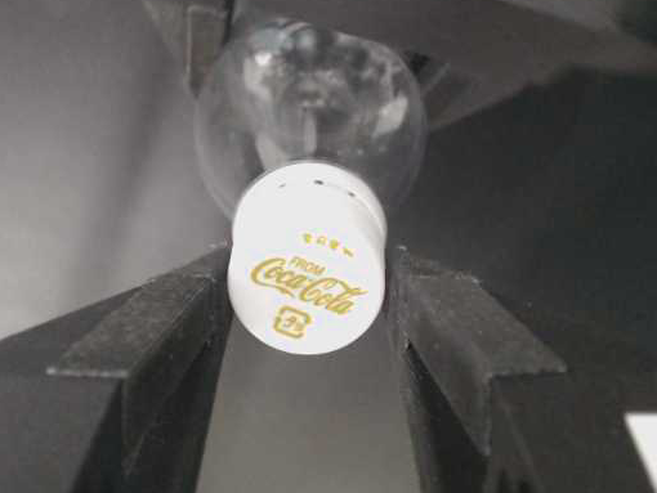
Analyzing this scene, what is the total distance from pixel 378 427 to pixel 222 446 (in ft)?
0.25

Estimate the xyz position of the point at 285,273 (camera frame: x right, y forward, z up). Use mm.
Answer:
(-8, 155, -5)

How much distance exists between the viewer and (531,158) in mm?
347

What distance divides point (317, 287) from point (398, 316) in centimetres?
1.9

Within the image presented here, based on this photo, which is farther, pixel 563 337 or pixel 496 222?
pixel 496 222

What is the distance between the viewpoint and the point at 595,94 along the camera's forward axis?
0.34 m

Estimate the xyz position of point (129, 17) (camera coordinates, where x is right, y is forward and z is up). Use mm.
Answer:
(-77, 323, 89)

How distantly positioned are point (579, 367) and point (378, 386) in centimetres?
30.5

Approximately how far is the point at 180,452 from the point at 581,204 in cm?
26.9

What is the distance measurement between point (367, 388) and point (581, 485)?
1.039ft

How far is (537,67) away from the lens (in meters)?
0.14

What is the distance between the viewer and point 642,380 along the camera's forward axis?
3.45 inches

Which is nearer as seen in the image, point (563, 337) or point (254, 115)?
point (563, 337)

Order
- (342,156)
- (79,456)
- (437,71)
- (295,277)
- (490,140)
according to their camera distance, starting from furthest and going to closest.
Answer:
1. (490,140)
2. (437,71)
3. (342,156)
4. (295,277)
5. (79,456)

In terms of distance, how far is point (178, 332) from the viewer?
0.11 metres

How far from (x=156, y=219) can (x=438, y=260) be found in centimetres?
12.3

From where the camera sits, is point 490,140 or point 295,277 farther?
point 490,140

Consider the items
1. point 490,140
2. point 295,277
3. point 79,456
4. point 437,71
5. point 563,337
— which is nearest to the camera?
point 79,456

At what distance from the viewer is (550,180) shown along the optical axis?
0.35 metres

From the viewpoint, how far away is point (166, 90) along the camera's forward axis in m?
0.33

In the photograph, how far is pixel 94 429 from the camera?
0.267 ft

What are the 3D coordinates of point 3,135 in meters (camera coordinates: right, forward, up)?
(-0.135, 0.343, 0.046)

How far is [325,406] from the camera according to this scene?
0.40 metres
